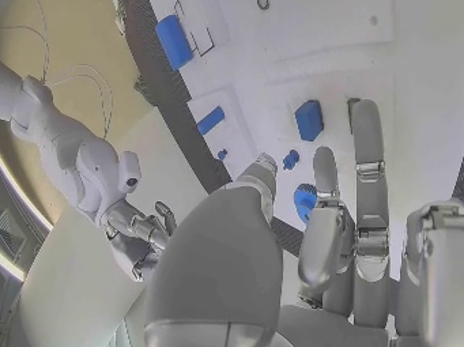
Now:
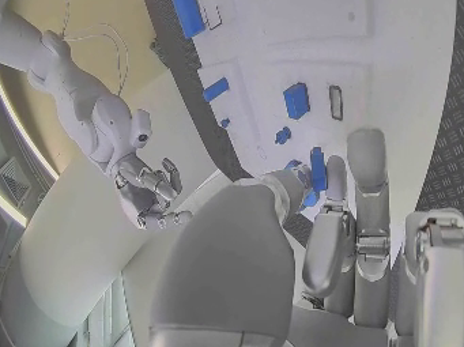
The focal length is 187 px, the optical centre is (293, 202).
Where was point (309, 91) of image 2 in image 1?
[323, 108]
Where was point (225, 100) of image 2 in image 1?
[221, 130]
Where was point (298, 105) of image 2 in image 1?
[309, 125]
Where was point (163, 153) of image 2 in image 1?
[157, 193]
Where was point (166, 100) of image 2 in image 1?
[155, 139]
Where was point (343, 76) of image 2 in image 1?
[364, 87]
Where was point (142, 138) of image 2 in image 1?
[131, 182]
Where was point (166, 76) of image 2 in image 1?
[153, 115]
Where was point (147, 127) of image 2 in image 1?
[136, 170]
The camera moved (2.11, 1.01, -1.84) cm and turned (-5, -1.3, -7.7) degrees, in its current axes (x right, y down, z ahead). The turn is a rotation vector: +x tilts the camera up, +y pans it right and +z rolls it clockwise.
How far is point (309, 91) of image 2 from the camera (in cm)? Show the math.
In image 1: (323, 108)
Lens distortion: too large to triangulate
Estimated depth ≈ 15.0 cm
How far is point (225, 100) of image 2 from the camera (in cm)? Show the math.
In image 1: (221, 130)
Lens distortion: too large to triangulate
Estimated depth ≈ 27.1 cm
